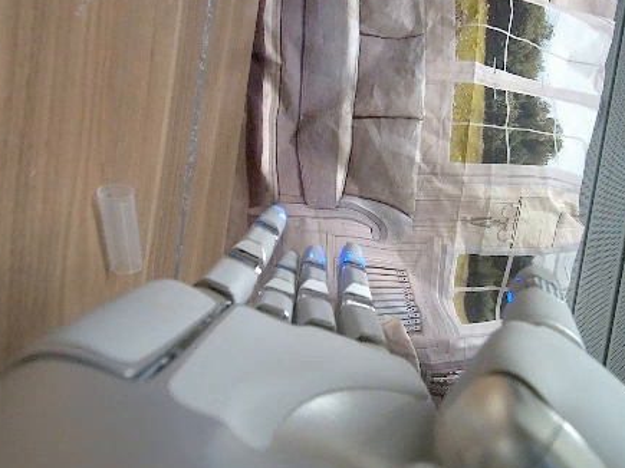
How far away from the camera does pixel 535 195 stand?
25.41 inches

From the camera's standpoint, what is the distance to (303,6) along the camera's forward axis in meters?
0.71

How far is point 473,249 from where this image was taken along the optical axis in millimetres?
697

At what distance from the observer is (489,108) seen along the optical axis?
651 millimetres

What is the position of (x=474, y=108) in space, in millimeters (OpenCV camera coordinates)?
(343, -243, 648)

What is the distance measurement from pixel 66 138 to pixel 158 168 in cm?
12.9

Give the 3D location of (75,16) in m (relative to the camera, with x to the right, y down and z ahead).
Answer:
(-0.132, -0.114, 0.208)

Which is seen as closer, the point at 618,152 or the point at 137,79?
the point at 137,79

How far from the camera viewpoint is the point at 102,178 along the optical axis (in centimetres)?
25.4

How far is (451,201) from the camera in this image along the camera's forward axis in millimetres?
675

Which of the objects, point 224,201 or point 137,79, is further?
point 224,201

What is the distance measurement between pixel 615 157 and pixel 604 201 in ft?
0.63

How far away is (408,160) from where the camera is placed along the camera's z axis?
67.8 cm

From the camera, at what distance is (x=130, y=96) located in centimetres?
27.4

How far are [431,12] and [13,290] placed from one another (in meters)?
0.81

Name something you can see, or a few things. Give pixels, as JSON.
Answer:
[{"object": "small clear tube", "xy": [118, 226]}]

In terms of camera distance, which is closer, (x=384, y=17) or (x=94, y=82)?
(x=94, y=82)

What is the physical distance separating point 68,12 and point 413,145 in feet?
1.93
